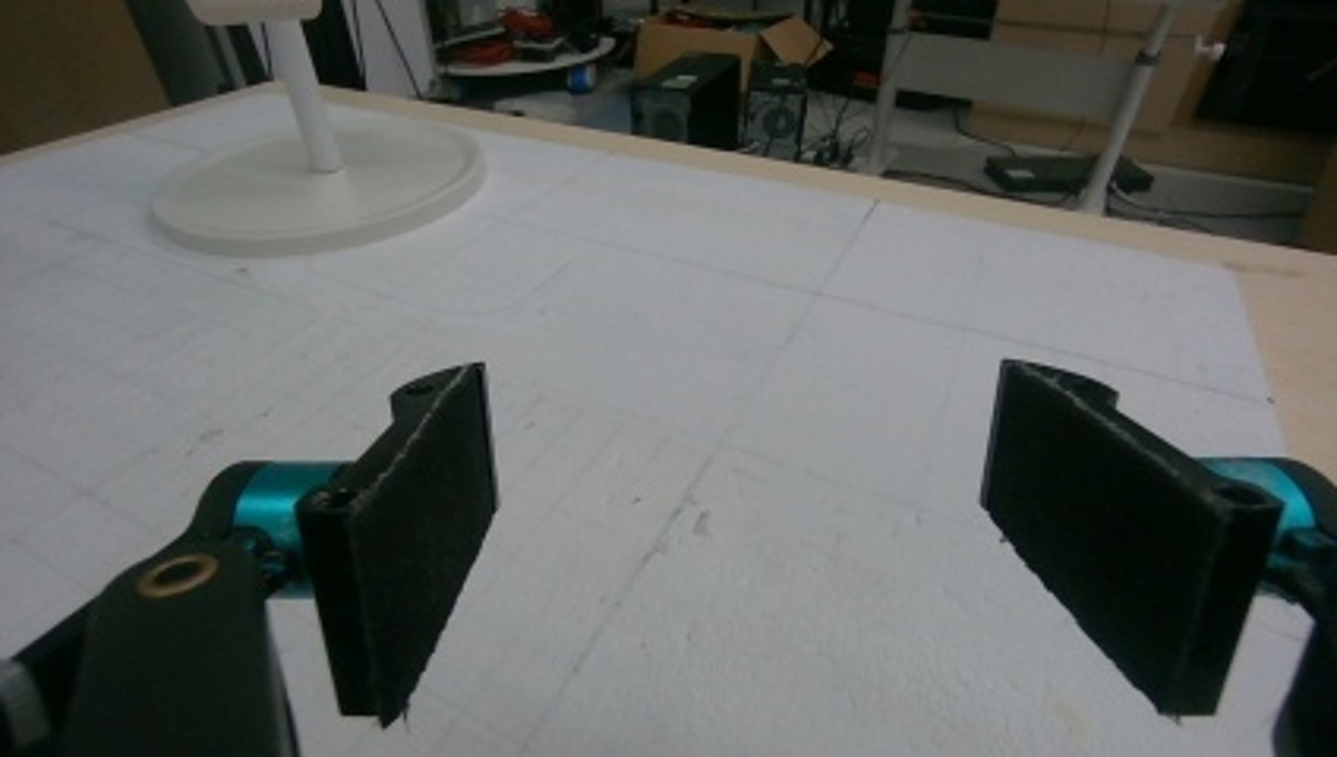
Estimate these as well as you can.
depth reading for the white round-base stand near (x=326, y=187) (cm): 44.2
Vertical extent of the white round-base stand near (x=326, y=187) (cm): 6.1
